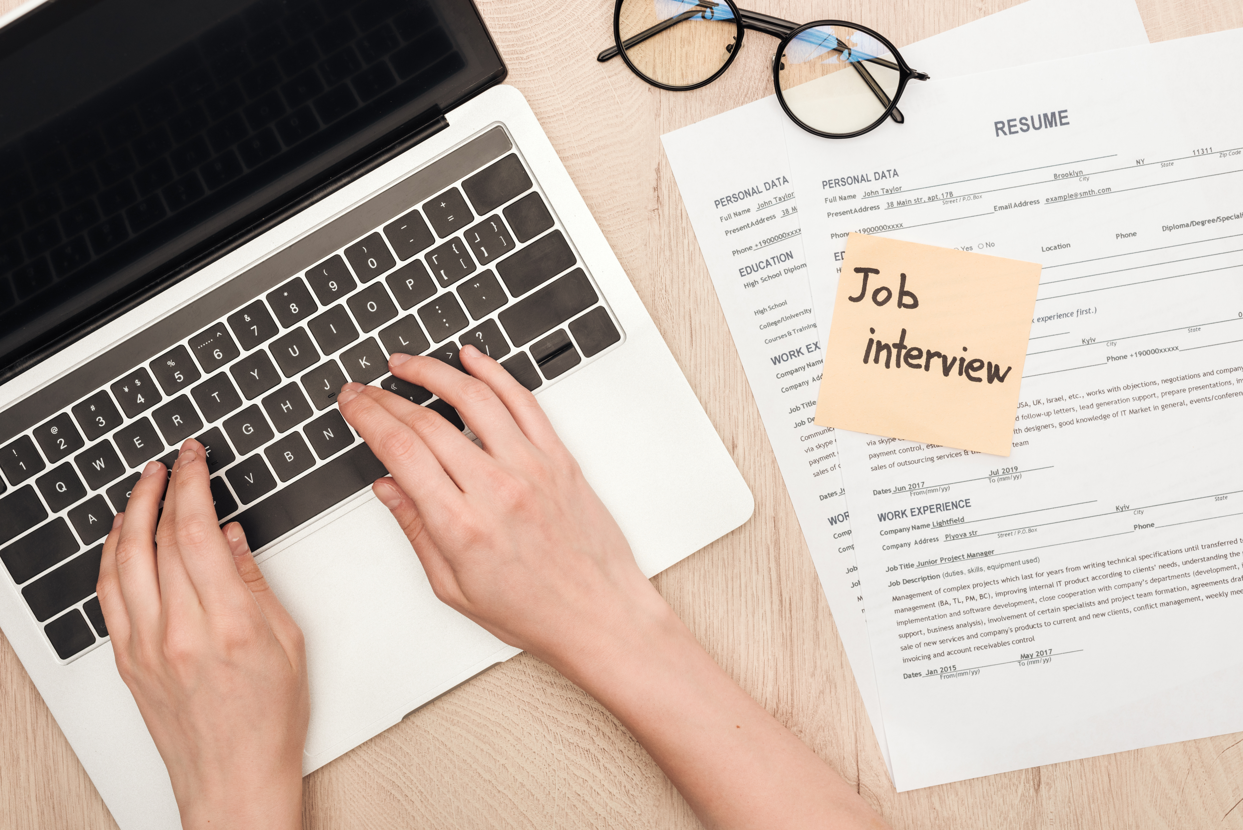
- What gripper opening do I need for the eyeglass lens at (837, 78)?
- 5.1 cm.
- Before I do anything, I need to know how wide the yellow sticky note is.
- 8.9 cm.
